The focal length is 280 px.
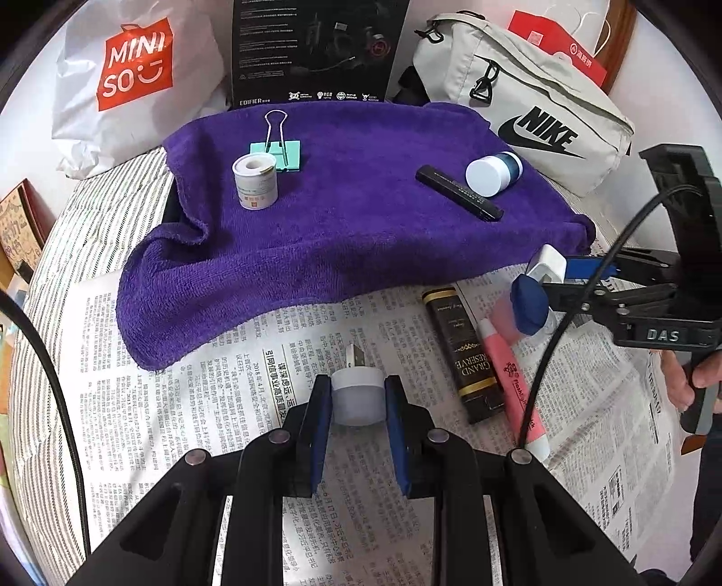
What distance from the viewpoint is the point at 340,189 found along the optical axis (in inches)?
7.64

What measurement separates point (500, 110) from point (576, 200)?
0.186m

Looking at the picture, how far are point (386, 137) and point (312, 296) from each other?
0.216 metres

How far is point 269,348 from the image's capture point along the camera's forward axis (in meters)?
0.133

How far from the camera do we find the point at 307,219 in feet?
0.570

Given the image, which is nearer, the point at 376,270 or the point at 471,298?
the point at 376,270

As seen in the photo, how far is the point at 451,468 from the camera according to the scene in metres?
0.062

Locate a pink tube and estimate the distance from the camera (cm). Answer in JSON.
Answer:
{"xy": [514, 387], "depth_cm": 12.6}

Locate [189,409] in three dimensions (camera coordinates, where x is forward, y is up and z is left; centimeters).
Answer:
(11.0, -4.6, 8.1)

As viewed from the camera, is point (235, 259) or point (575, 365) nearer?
point (235, 259)

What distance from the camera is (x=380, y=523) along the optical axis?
0.314 ft

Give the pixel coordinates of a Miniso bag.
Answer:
[131, 76]

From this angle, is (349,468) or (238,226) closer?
(349,468)

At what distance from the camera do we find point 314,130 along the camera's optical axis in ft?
0.757

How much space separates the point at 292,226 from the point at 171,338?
0.330 feet

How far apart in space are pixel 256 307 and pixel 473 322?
124 mm

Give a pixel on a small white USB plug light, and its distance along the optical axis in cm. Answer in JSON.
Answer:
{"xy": [357, 394], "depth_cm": 10.6}

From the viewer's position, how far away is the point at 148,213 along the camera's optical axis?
0.168m

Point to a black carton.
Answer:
(316, 49)

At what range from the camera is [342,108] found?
227 millimetres

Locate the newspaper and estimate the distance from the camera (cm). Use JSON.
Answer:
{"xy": [203, 383], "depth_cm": 11.8}

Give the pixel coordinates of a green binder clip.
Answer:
(276, 151)

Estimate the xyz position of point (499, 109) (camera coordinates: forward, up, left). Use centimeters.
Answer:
(25.1, 26.5, -18.6)
